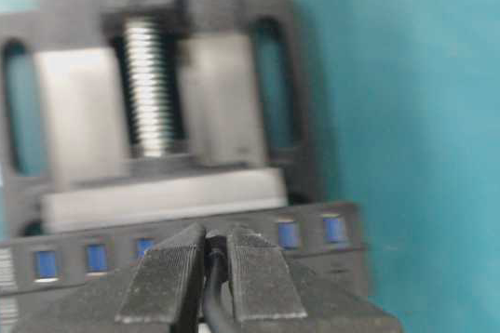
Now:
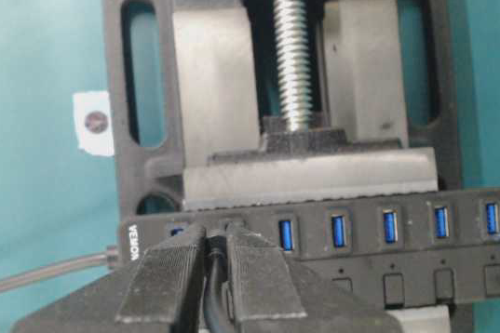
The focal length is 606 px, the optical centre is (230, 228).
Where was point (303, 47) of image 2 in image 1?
[161, 82]
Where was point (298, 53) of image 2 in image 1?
[156, 87]
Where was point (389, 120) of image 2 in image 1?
[246, 144]
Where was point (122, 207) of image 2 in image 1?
[3, 235]
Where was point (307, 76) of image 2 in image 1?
[167, 108]
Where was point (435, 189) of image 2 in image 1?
[285, 205]
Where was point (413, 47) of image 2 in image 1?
[275, 78]
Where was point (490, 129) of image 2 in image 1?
[348, 150]
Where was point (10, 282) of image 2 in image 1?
out of view
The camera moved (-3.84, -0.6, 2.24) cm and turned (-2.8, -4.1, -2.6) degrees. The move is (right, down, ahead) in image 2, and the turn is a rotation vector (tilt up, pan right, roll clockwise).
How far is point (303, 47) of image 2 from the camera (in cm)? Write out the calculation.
In image 1: (161, 82)
Lens distortion: small
Without the rotation = (161, 82) rotated by (2.8, 4.1, 2.6) degrees = (211, 49)
Parallax in x = 211 - 303 = -92 px
Pixels from centre = 211 - 230 = -19 px
Depth = (focal length * move right - pixels from centre * move ahead) / parallax = (606 * (-3.84) - (-19) * 2.24) / (-92) = (-2327.04 - (-42.56)) / (-92) = -2284.48 / (-92) = 24.8 cm
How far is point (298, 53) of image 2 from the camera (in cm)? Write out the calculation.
In image 1: (156, 87)
Lens distortion: small
Without the rotation = (156, 87) rotated by (2.8, 4.1, 2.6) degrees = (206, 54)
Parallax in x = 206 - 298 = -92 px
Pixels from centre = 206 - 230 = -24 px
Depth = (focal length * move right - pixels from centre * move ahead) / parallax = (606 * (-3.84) - (-24) * 2.24) / (-92) = (-2327.04 - (-53.76)) / (-92) = -2273.28 / (-92) = 24.7 cm
